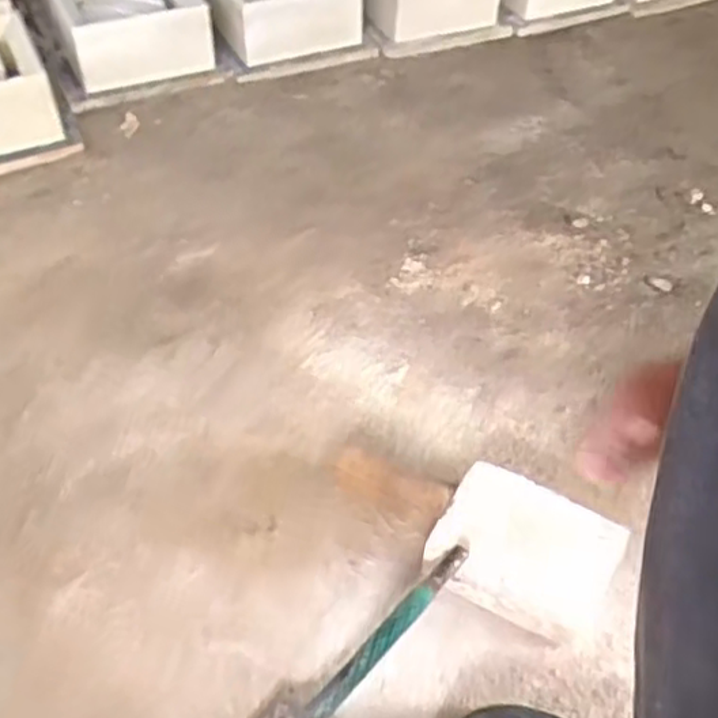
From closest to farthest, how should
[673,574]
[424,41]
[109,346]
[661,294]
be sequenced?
[673,574] < [109,346] < [661,294] < [424,41]

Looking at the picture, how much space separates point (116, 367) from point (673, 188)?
79.0cm

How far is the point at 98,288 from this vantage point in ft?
3.237

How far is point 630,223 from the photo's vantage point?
45.10 inches

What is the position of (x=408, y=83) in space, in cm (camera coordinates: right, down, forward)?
(7.6, -42.2, 131.4)

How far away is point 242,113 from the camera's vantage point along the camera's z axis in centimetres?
122.5

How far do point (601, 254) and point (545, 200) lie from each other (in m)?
0.123

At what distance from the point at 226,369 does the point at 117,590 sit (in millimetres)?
255

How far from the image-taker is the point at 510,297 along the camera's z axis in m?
1.009

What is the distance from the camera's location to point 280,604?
717 millimetres

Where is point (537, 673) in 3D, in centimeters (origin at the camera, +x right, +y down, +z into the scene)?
(14.1, 24.7, 68.6)

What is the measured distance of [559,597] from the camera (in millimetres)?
708

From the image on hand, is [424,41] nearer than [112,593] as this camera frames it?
No

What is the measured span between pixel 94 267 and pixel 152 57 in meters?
0.413

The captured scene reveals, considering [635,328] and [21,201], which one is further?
[21,201]

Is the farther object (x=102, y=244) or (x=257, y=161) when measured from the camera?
(x=257, y=161)

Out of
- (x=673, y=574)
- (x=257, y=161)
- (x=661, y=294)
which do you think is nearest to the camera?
(x=673, y=574)

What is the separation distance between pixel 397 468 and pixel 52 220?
0.592m

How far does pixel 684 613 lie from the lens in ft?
1.361

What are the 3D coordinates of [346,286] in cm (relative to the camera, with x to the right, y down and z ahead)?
(-1.5, -8.4, 99.5)

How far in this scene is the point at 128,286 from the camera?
0.990 meters

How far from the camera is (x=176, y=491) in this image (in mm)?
786

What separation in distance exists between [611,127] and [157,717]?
1.059 metres
